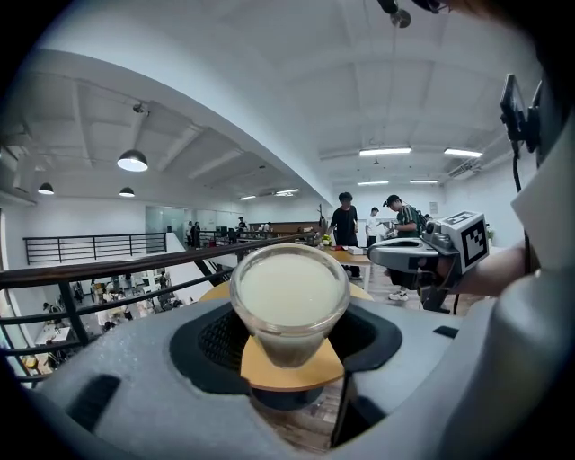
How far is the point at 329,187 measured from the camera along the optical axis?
5755mm

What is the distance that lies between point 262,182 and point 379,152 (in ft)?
17.53

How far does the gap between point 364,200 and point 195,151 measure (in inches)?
286.99

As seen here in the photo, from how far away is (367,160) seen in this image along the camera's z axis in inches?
168.99

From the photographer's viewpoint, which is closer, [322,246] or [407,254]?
[407,254]

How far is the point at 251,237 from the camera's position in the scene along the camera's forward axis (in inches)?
198.23

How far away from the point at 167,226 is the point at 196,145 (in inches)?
152.68

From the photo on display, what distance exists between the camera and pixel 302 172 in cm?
271.9

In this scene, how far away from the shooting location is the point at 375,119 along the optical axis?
2329 millimetres

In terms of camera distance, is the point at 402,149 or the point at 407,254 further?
the point at 402,149

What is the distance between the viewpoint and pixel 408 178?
15.944 feet

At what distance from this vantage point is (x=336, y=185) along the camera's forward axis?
21.219 feet

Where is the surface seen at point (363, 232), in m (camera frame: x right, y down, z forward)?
(3.669, 0.205, 6.034)

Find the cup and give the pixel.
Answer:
(288, 298)

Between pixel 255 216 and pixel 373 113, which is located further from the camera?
pixel 255 216

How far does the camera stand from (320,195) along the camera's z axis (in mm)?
4141

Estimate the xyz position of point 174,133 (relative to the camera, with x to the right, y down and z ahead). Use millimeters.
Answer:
(-3028, -2550, 2551)

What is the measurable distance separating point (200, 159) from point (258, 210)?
3.92m
